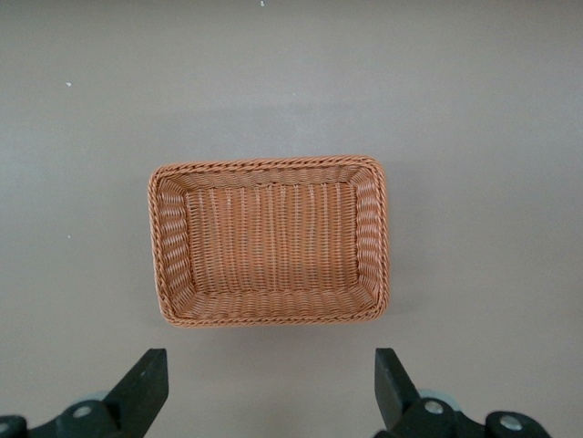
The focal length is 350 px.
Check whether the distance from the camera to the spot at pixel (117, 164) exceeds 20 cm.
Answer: yes
